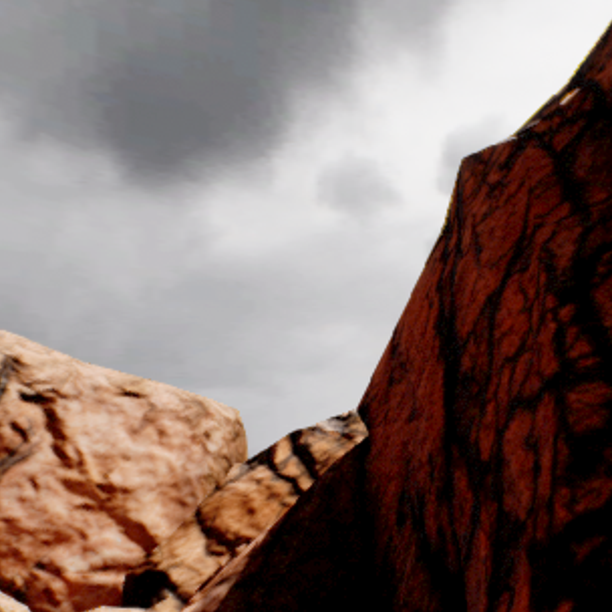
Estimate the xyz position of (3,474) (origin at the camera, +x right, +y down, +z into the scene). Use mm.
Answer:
(-16614, 9496, 36591)

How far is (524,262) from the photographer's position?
8205 millimetres

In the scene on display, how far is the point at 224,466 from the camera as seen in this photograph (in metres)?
43.0

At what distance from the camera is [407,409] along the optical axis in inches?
465

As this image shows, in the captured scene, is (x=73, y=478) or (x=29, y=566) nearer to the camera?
(x=29, y=566)

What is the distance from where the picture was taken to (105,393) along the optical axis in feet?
137

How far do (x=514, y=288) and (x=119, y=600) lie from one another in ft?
113

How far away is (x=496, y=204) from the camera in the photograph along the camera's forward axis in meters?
9.88

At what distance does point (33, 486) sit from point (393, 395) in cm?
3056

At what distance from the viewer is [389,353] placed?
1386 centimetres

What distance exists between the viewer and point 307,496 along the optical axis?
12.8 m

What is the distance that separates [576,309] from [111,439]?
3734 centimetres

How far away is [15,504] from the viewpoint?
36.0m

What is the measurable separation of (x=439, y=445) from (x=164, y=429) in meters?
34.9

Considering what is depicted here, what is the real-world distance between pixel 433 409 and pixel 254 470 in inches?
1299

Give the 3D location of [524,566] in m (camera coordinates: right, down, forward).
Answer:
(2.01, 2.40, 5.54)

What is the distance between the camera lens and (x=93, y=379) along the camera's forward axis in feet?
138

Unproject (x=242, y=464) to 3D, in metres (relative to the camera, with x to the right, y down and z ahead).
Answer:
(-4.12, 10.70, 42.69)

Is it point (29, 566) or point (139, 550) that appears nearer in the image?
point (29, 566)

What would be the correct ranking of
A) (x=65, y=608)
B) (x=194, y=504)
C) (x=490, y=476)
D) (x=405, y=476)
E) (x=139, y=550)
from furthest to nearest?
1. (x=194, y=504)
2. (x=139, y=550)
3. (x=65, y=608)
4. (x=405, y=476)
5. (x=490, y=476)

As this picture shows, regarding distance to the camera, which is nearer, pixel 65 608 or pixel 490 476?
pixel 490 476

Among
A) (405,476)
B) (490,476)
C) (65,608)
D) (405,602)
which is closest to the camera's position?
(490,476)

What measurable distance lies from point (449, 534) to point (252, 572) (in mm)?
5032
